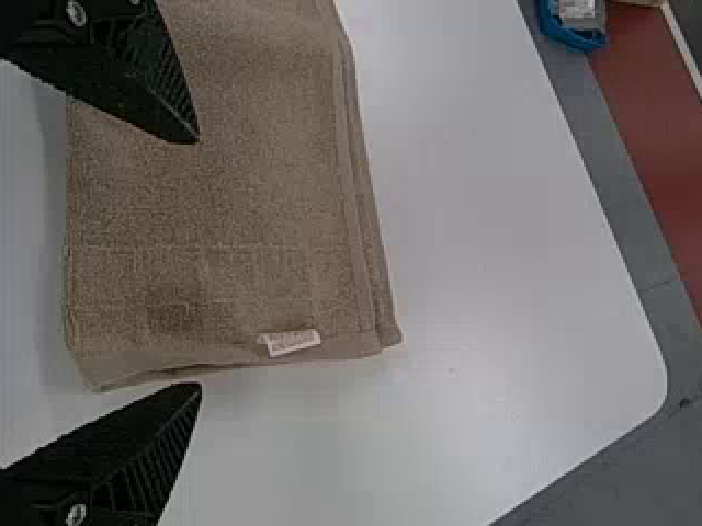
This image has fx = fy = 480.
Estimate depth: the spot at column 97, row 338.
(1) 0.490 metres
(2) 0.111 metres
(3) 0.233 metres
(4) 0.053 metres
3
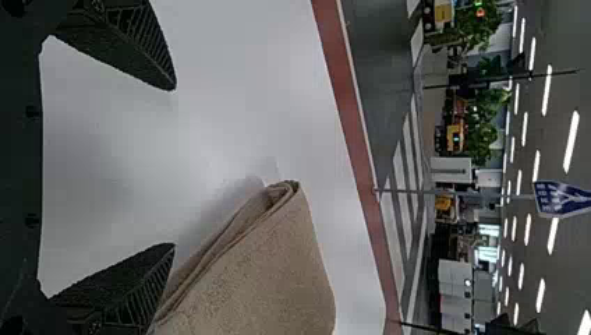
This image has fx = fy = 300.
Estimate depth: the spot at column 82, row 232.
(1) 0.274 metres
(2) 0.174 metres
2
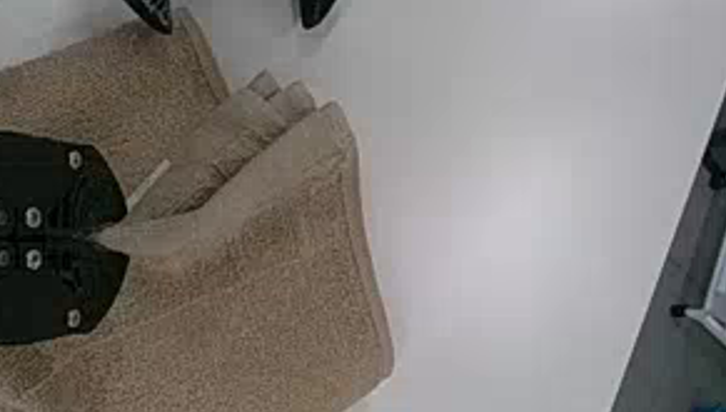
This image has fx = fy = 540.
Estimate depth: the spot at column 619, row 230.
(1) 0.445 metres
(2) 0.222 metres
1
